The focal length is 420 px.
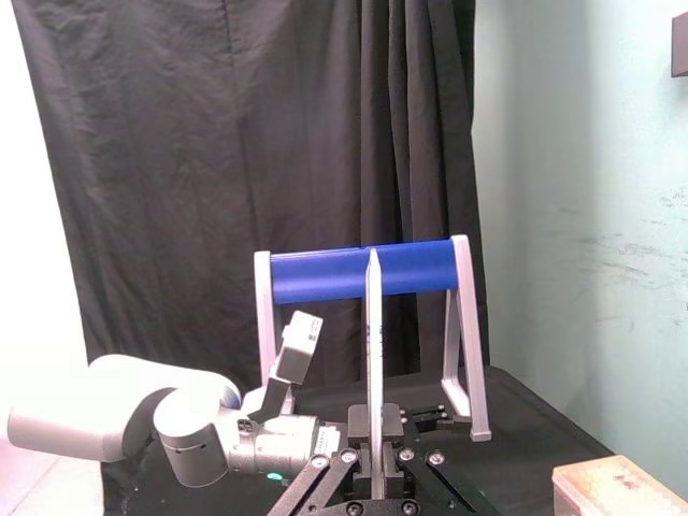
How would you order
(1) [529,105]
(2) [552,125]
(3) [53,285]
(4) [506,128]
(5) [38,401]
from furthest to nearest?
(3) [53,285] > (4) [506,128] > (1) [529,105] > (2) [552,125] > (5) [38,401]

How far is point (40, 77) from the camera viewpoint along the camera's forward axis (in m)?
1.334

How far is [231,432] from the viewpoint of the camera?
15.08 inches

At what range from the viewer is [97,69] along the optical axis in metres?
1.313

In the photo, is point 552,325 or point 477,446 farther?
point 552,325

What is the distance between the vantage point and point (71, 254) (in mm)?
1389

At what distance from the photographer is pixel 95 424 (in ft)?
1.247

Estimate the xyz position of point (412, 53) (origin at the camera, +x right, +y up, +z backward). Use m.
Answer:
(0.135, 0.447, -0.889)

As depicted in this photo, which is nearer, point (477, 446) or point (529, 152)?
point (477, 446)

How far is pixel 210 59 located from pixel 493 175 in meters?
0.908

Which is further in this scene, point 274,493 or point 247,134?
point 247,134

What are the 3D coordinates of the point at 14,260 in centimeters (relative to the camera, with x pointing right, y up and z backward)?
(-113.0, 1.4, -142.0)

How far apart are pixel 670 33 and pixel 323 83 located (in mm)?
789

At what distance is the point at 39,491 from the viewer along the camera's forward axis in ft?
4.627

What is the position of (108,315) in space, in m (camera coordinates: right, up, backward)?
(-0.812, -0.171, -1.422)

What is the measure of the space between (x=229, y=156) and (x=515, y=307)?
0.961 meters

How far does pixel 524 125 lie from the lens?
42.83 inches

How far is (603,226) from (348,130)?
664 millimetres

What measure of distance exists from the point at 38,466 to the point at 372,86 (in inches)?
65.56

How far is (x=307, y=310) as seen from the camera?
4.096 ft

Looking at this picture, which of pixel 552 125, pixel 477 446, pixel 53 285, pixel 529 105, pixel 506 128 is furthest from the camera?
pixel 53 285

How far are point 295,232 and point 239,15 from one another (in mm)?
639

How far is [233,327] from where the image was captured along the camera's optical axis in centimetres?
134.3
